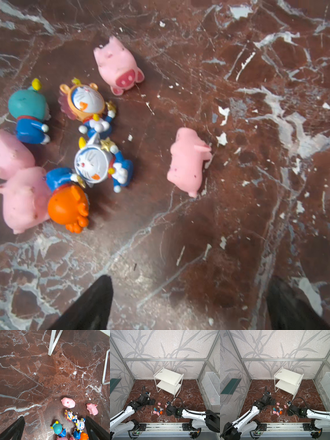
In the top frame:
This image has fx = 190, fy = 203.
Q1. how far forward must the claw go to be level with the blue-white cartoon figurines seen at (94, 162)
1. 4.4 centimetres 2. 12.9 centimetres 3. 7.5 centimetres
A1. 3

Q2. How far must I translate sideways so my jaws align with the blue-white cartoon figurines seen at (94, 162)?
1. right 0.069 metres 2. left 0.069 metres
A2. 2

